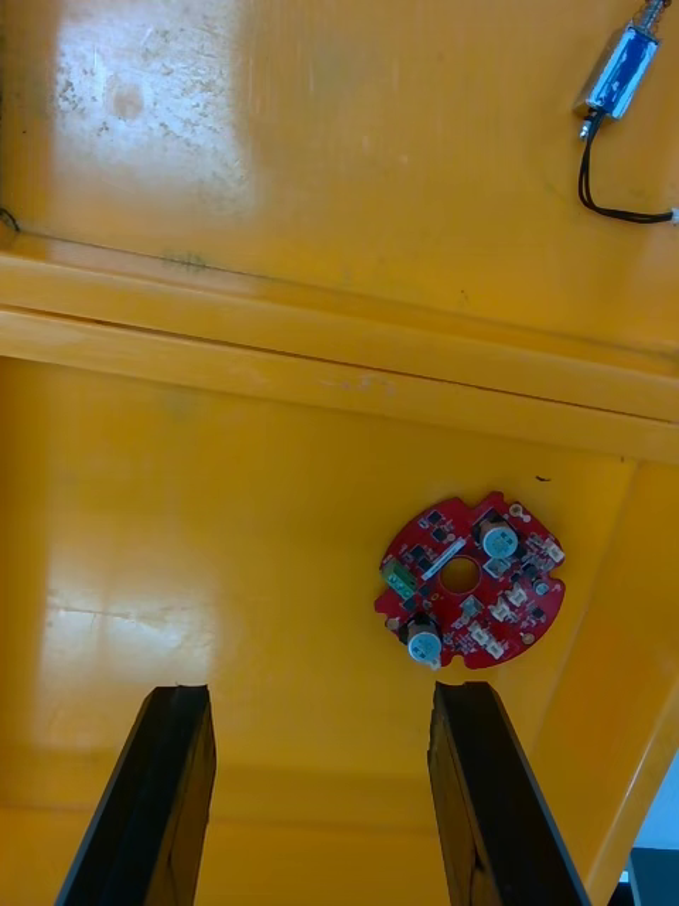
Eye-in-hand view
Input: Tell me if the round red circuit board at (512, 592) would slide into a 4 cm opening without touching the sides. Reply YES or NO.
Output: NO.
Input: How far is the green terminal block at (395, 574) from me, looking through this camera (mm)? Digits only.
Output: 263
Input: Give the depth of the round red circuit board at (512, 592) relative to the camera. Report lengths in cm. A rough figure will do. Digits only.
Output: 27
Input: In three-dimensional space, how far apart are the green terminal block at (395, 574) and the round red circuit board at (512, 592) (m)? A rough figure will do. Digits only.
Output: 0.06
